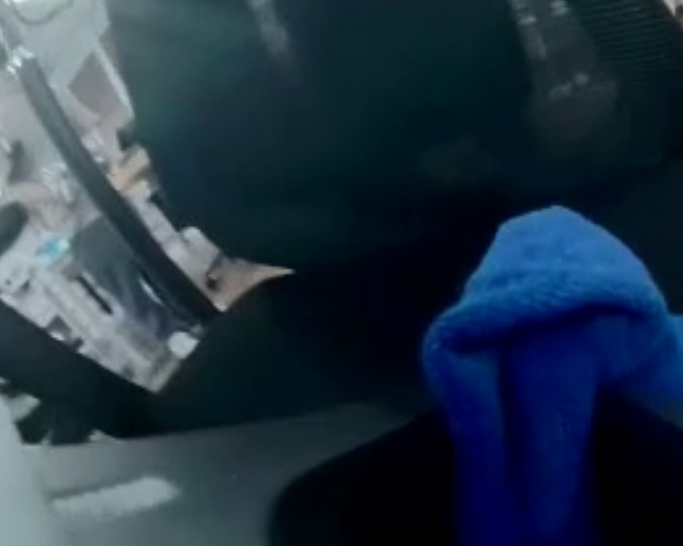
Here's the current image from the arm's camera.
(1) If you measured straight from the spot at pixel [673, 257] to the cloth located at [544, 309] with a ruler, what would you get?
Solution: 5.4in.
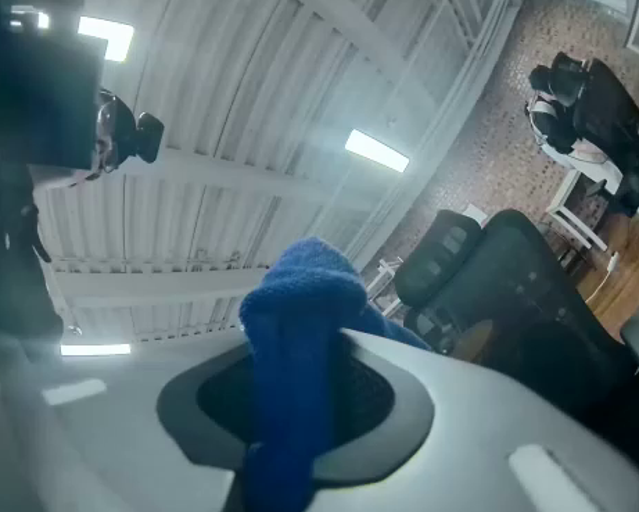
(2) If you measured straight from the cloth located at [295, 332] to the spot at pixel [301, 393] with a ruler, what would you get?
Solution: 1.1in.
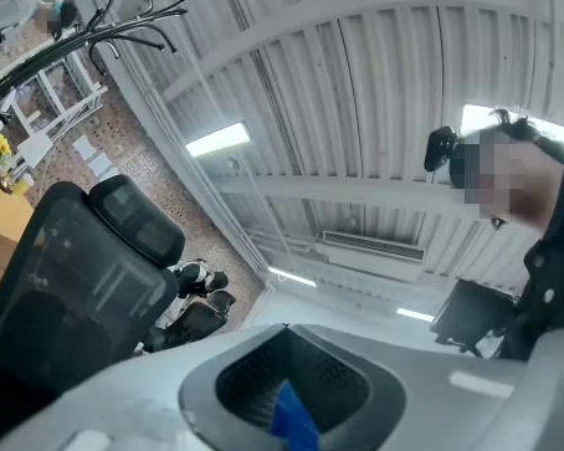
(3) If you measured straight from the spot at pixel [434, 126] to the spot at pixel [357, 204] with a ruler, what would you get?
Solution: 49.4in.
